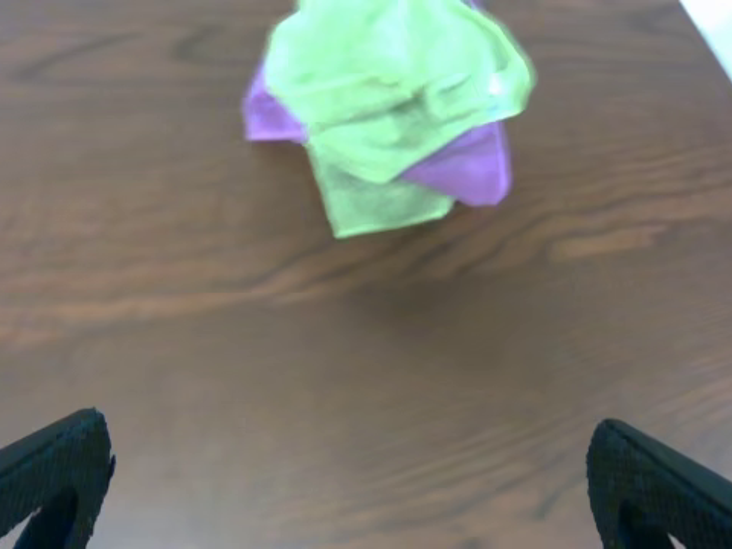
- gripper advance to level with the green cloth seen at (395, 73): 313 millimeters
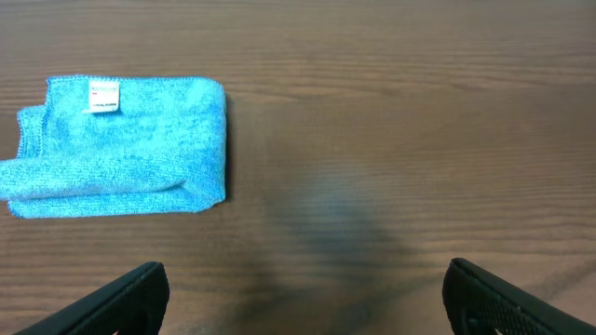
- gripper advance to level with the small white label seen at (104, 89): 179 millimeters
